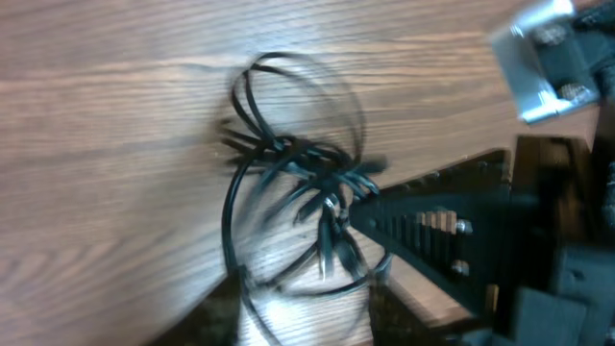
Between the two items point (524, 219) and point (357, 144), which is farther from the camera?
point (357, 144)

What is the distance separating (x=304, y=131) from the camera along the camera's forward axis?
1.077 feet

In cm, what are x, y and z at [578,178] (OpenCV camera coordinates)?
(10.2, 0.2, 11.7)

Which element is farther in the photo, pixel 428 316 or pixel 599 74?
pixel 428 316

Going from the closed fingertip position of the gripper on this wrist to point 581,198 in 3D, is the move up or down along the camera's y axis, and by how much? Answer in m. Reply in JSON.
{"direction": "up", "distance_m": 0.025}

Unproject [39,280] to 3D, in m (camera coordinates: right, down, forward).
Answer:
(-0.259, 0.103, 0.297)

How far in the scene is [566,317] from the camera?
100 mm

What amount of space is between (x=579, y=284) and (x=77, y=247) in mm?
371

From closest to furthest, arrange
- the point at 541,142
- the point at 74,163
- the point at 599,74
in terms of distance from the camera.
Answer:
1. the point at 599,74
2. the point at 541,142
3. the point at 74,163

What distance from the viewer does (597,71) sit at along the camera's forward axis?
0.094 metres

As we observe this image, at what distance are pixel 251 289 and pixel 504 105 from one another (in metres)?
0.372

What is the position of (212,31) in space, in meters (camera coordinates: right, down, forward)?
(-0.090, -0.133, 0.292)

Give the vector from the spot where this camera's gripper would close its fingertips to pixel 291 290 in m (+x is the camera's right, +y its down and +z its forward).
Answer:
(-0.019, 0.102, 0.265)

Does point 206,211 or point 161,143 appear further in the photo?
point 206,211

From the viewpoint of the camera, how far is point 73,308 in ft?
1.014

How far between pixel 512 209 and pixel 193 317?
0.387 feet

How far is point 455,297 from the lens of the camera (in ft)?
0.481

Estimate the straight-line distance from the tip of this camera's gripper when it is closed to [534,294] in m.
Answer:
0.081

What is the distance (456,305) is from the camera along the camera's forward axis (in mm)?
418

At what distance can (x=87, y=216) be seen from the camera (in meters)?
0.297

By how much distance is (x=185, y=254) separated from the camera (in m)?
0.325

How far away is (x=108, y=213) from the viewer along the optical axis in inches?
11.82

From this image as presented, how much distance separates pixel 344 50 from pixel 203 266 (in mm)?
271

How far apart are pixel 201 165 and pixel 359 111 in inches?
6.89

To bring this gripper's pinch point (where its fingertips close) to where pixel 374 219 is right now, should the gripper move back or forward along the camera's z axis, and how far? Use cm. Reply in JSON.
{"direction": "forward", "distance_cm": 7.7}

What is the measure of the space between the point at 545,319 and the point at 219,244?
0.287 meters

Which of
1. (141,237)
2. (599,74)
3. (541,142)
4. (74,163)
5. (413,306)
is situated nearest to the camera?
(599,74)
